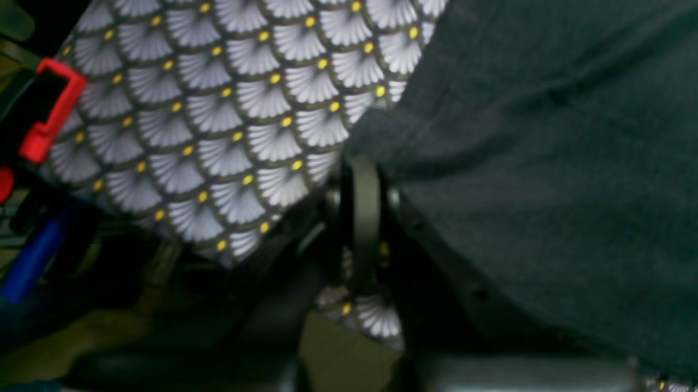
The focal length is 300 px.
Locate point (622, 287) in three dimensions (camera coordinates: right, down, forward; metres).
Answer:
(0.146, 0.048, 0.160)

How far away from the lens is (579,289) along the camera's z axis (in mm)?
161

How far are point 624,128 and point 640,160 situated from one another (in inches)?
0.83

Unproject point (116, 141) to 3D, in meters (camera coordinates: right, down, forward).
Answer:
(-0.139, -0.034, 0.172)

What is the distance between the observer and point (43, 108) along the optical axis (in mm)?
163

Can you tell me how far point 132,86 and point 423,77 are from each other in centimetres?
17.2

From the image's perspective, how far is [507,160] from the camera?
170 millimetres

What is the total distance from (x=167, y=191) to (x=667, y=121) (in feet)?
0.979

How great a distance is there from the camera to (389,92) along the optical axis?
0.573ft

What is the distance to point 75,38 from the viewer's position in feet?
0.575

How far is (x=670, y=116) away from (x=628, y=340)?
0.134 m

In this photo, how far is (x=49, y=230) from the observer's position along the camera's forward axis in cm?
21.4

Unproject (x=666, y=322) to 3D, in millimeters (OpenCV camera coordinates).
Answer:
(168, 66, 155)

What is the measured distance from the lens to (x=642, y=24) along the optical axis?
0.587ft

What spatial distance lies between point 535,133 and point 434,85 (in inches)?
2.59

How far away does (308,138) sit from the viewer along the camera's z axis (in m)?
0.173

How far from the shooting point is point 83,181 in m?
0.170

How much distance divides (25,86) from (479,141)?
0.819ft
